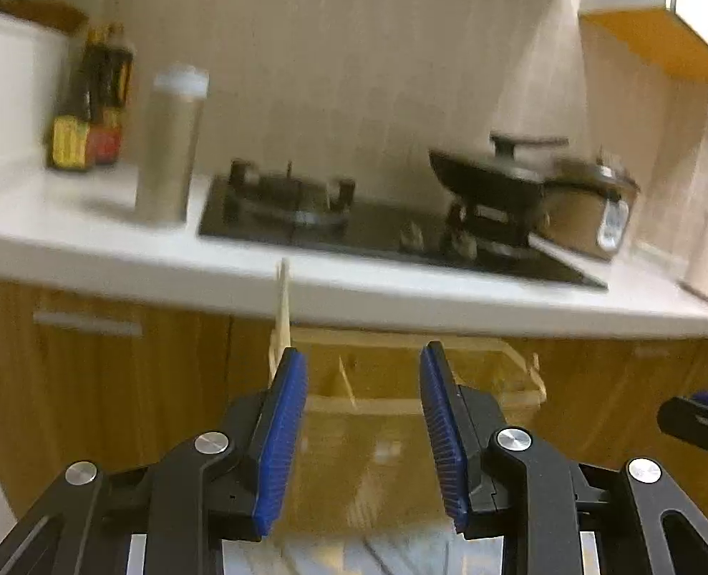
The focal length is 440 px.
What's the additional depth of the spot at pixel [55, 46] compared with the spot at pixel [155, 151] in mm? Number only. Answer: 87
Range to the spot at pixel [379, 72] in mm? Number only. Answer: 966
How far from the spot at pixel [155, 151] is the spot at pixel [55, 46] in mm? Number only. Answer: 404
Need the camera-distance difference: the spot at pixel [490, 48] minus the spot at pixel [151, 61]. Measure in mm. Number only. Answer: 181
